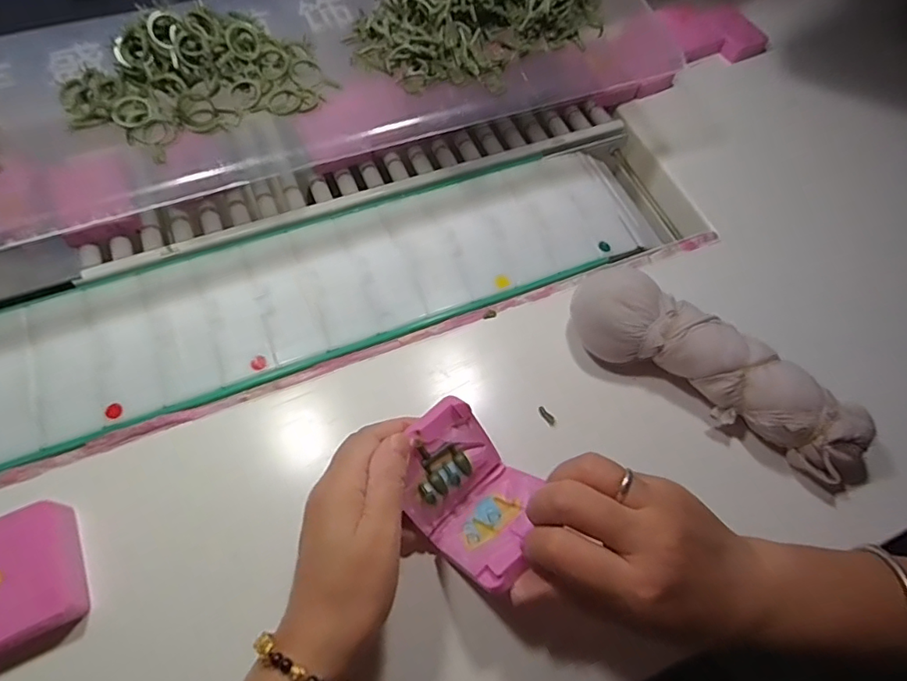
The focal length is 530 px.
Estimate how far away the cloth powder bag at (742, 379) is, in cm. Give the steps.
Edge pixels: (570, 299), (866, 467)
Actual size ≈ 23.7 cm
Size in the image = √((866 - 570)² + (467 - 299)²) = 340 px
Distance from the camera = focal length × actual size / size in the image = 530 × 23.7 / 340 = 36.9 cm
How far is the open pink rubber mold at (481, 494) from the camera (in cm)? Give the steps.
Edge pixels: (408, 433), (522, 551)
Actual size ≈ 9.8 cm
Size in the image = √((522 - 408)² + (551 - 433)²) = 164 px
Distance from the camera = focal length × actual size / size in the image = 530 × 9.8 / 164 = 31.7 cm
